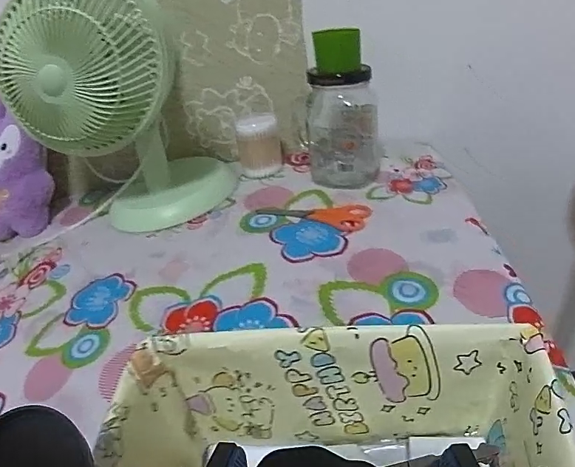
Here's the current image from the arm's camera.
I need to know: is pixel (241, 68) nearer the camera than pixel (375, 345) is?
no
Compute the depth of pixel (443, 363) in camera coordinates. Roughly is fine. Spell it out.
eight inches
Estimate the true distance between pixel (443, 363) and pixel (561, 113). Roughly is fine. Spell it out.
twenty-four inches
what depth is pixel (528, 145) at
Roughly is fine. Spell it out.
twenty-five inches
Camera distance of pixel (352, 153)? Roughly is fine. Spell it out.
twenty inches
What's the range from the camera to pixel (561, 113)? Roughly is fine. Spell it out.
twenty-four inches
